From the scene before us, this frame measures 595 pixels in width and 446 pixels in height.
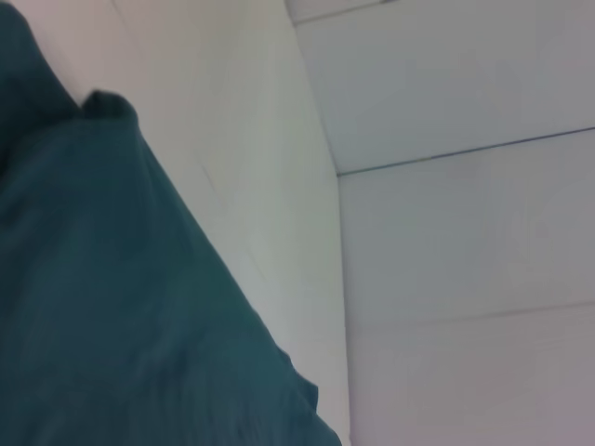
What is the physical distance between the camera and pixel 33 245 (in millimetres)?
216

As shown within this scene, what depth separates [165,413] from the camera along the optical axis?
0.983 feet

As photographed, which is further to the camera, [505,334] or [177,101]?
[505,334]

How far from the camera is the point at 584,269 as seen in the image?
0.95m

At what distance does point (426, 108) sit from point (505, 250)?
12.29 inches

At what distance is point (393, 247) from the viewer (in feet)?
3.58

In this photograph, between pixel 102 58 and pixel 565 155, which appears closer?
pixel 102 58

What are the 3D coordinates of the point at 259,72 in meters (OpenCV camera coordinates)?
(-0.037, -0.182, 0.668)

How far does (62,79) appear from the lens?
26.3 cm

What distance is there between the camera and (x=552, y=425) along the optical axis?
819 millimetres

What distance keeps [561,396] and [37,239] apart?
828mm

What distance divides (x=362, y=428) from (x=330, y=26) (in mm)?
666

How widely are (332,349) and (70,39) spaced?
2.155ft

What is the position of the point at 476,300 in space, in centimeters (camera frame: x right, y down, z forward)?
(31.6, 12.6, 97.2)

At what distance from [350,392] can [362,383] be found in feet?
0.08

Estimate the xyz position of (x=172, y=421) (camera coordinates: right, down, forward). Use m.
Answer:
(-0.064, 0.105, 0.307)

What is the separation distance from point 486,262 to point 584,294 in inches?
6.30

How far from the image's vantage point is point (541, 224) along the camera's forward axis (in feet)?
3.38

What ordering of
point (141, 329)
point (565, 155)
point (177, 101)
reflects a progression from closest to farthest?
point (141, 329)
point (177, 101)
point (565, 155)

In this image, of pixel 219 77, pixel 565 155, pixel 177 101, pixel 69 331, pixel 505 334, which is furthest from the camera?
pixel 565 155

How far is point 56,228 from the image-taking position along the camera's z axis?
0.756 feet

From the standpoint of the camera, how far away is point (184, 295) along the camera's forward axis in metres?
0.35

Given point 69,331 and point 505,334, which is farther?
point 505,334
